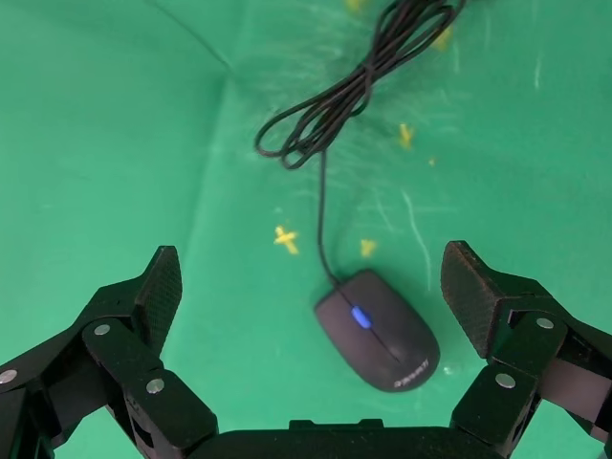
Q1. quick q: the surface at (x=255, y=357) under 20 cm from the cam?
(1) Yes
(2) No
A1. 2

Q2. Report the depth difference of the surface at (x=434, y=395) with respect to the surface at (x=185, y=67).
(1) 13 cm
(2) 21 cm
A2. 1

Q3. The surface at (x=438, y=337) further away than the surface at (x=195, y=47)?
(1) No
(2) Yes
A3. 2

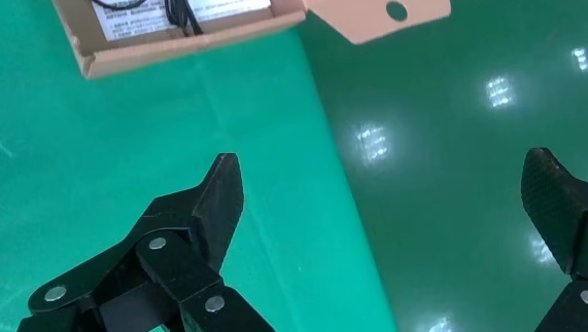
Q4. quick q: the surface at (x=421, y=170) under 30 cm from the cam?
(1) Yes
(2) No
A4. 2

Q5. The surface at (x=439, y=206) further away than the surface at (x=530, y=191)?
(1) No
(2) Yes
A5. 2

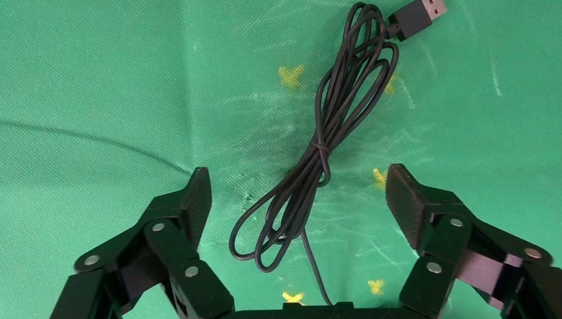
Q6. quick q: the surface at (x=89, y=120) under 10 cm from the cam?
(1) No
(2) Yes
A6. 1

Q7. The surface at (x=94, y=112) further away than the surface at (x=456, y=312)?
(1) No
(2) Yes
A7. 1

